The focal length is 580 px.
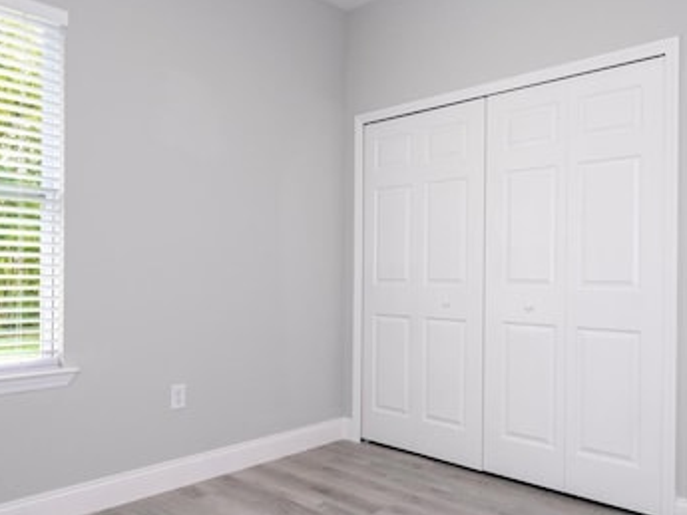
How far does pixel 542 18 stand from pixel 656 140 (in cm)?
87

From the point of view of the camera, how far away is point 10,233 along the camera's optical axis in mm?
2500

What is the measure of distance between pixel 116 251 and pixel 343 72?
1.98m

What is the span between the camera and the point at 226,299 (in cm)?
324

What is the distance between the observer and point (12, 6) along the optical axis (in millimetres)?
2498

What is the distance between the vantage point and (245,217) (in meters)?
3.35

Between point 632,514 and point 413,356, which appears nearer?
point 632,514

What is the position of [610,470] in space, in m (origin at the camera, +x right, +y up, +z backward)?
(1.23, -0.98, -2.60)

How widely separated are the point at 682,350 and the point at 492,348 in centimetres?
94

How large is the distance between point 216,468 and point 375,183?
6.32ft

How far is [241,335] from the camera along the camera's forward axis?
3.32 meters

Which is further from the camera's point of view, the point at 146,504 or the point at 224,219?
the point at 224,219

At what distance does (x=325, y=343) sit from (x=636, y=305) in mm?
1922

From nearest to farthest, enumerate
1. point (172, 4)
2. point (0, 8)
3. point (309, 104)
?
point (0, 8), point (172, 4), point (309, 104)

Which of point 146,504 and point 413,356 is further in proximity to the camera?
point 413,356

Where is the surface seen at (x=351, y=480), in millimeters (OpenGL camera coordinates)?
(46, -1174, -3031)

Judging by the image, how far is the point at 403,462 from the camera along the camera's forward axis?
3.33 m

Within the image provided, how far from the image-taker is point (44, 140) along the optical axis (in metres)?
2.62

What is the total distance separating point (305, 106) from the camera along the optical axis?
12.1 feet

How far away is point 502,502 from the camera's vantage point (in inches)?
106

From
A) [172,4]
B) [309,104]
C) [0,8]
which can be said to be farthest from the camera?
[309,104]

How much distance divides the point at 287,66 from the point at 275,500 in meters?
2.46

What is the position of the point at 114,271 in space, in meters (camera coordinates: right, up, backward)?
(-1.06, -0.07, -2.78)
